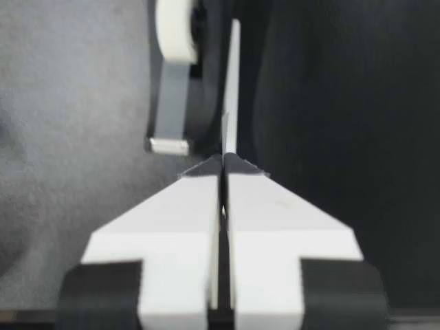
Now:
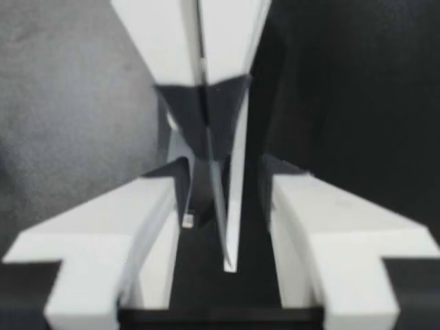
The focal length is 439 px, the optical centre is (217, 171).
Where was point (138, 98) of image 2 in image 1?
[131, 42]
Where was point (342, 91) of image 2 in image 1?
[335, 24]
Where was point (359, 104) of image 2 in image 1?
[352, 35]
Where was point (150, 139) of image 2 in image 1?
[144, 83]
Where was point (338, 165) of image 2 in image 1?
[333, 98]
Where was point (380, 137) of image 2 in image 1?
[374, 67]
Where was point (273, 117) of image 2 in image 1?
[267, 54]
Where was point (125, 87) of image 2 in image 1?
[118, 32]
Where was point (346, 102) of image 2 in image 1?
[339, 34]
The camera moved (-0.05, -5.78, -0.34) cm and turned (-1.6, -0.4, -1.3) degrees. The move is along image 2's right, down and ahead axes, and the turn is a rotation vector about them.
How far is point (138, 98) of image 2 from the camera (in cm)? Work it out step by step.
In image 1: (131, 42)
Lens distortion: small
With the camera's turn undone = (131, 42) rotated by (1.6, 0.4, 1.3) degrees = (137, 27)
Shift in y = 27 − 98 = -71 px
Pixels from centre = 27 − 171 = -144 px
Depth = (focal length × move down − pixels from centre × move ahead) / shift = (439 × (-5.78) − (-144) × (-0.34)) / (-71) = (-2537.42 − 48.96) / (-71) = -2586.38 / (-71) = 36.4 cm
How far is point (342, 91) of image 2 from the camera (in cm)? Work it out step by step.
In image 1: (335, 24)
Lens distortion: small
With the camera's turn undone = (335, 24) rotated by (1.6, 0.4, 1.3) degrees = (343, 13)
Shift in y = 13 − 91 = -78 px
Pixels from centre = 13 − 171 = -158 px
Depth = (focal length × move down − pixels from centre × move ahead) / shift = (439 × (-5.78) − (-158) × (-0.34)) / (-78) = (-2537.42 − 53.72) / (-78) = -2591.14 / (-78) = 33.2 cm
